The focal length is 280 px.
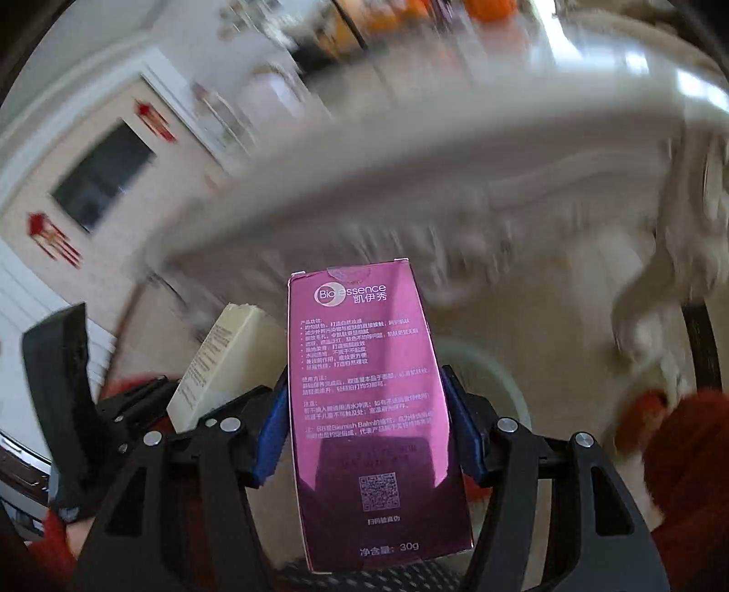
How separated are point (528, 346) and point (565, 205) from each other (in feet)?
1.184

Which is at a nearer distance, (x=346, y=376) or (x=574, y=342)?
(x=346, y=376)

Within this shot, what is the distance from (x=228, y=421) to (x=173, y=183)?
3.542 meters

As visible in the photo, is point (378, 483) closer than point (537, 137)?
Yes

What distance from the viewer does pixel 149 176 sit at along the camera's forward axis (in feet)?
7.038

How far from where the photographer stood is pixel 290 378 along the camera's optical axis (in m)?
0.099

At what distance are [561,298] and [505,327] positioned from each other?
0.137 m

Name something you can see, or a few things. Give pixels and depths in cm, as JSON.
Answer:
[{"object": "glossy pink box", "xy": [369, 410], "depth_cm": 9.2}]

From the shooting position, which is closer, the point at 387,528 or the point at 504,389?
the point at 387,528

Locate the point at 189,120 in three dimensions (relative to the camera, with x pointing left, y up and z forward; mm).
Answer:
(2257, 2224, 2411)

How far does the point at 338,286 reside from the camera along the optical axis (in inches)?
4.93

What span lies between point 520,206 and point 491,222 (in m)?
0.026

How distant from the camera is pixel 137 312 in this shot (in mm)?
1851

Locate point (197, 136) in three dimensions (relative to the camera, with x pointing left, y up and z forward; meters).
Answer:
(2.189, 2.057, 2.592)

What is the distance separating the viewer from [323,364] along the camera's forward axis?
102mm

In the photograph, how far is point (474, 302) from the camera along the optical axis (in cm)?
55.9

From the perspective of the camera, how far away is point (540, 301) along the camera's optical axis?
48.7 centimetres

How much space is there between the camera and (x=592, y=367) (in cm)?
37.3
